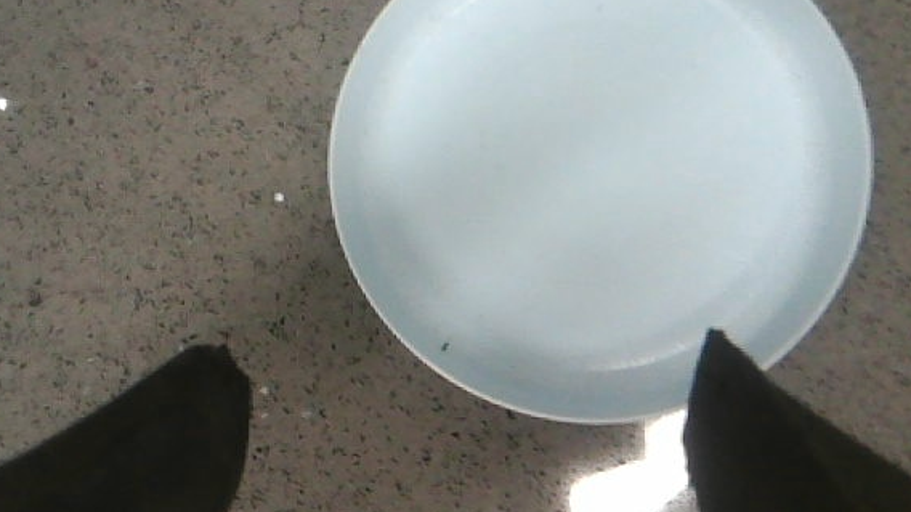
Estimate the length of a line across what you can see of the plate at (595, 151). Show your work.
True size ≈ 18.4 cm
Edges: (353, 272), (844, 49)
Size in pixels = √((844 - 353)² + (272 - 49)²) = 539 px
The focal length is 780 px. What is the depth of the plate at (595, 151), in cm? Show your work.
Distance = focal length · true size / size in pixels = 780 · 18.4 / 539 = 26.6 cm
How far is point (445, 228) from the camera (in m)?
0.288
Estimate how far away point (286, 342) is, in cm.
28.8
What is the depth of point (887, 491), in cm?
7.6
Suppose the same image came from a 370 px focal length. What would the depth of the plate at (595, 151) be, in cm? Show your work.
Distance = focal length · true size / size in pixels = 370 · 18.4 / 539 = 12.6 cm
